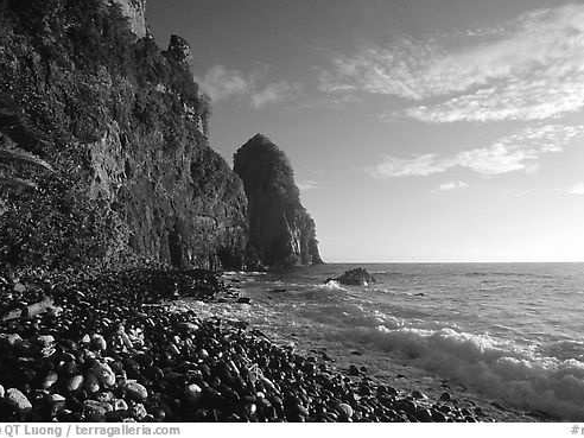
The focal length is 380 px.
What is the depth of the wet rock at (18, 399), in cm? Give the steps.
Edges: (7, 389), (30, 410)
Physical size ≈ 33.6 cm
Size in the image = √((30 - 7)² + (410 - 389)²) = 31 px
Depth = focal length · physical size / size in the image = 380 · 33.6 / 31 = 411.9 cm
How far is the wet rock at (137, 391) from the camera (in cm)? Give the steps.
Edges: (124, 383), (147, 399)
Physical size ≈ 32.8 cm
Size in the image = √((147 - 124)² + (399 - 383)²) = 28 px
Depth = focal length · physical size / size in the image = 380 · 32.8 / 28 = 445.1 cm
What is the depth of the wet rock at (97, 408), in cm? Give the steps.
Edges: (82, 404), (112, 409)
Physical size ≈ 33.3 cm
Size in the image = √((112 - 82)² + (409 - 404)²) = 30 px
Depth = focal length · physical size / size in the image = 380 · 33.3 / 30 = 421.8 cm
